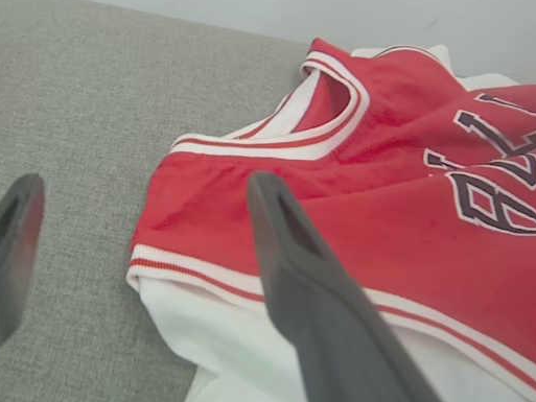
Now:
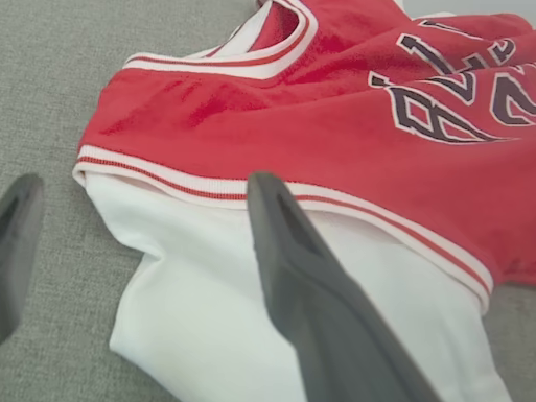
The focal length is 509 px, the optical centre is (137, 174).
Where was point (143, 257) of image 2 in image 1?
[198, 370]
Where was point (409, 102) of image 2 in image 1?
[471, 190]
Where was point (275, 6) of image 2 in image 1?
[323, 77]
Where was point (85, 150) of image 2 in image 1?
[138, 250]
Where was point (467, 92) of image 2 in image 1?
[531, 176]
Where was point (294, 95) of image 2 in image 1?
[349, 180]
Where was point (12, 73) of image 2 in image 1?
[59, 152]
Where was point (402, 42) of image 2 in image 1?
[459, 119]
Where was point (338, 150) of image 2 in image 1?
[399, 246]
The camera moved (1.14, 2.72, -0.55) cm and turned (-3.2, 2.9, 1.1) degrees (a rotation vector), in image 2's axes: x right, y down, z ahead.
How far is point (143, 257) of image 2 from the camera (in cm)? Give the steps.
Same point in image 1: (198, 370)
Lens distortion: small
With the camera's turn undone = (198, 370) rotated by (3.2, -2.9, -1.1) degrees = (174, 336)
Shift in y = 336 - 257 = 79 px
Pixels from centre = 336 - 174 = 162 px
Depth = (focal length * move down - pixels from centre * move ahead) / shift = (509 * 2.72 - 162 * (-0.55)) / 79 = (1384.48 - (-89.1)) / 79 = 1473.58 / 79 = 18.7 cm
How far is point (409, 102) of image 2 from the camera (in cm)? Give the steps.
Same point in image 1: (471, 190)
Lens distortion: too large to triangulate
Estimated depth ~ 24.9 cm
